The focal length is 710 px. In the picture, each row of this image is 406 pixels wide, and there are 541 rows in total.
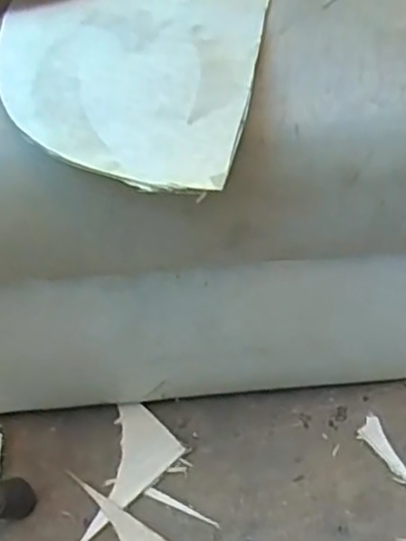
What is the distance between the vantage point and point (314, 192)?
0.420 metres

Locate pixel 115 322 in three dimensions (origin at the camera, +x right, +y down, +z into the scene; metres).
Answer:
(-0.062, 0.038, 0.506)

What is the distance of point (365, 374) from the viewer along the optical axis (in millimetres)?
600

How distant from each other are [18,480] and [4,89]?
1.005 ft

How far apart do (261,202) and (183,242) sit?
57mm

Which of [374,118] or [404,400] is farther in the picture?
[404,400]

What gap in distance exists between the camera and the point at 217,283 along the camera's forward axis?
0.483m

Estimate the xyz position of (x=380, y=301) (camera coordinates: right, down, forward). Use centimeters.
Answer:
(12.6, 2.3, 50.6)

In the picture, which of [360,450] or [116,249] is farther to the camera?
[360,450]

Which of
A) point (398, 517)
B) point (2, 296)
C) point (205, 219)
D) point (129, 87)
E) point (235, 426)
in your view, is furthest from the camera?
point (235, 426)

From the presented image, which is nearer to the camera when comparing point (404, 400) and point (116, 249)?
point (116, 249)

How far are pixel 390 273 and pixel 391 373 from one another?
14.5cm

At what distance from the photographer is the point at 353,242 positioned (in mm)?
460

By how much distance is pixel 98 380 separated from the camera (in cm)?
55.3

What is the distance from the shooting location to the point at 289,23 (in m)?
0.433

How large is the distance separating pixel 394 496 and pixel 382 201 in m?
0.248

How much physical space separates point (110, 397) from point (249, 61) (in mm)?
305

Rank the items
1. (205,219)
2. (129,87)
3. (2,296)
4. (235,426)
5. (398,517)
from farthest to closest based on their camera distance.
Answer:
1. (235,426)
2. (398,517)
3. (2,296)
4. (205,219)
5. (129,87)

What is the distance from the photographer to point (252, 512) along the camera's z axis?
0.540m

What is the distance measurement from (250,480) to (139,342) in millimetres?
147

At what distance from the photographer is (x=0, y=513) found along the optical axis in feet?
1.684

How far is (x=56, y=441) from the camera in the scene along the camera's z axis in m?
0.593

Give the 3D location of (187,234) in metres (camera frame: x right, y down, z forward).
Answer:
(-0.009, -0.021, 0.444)
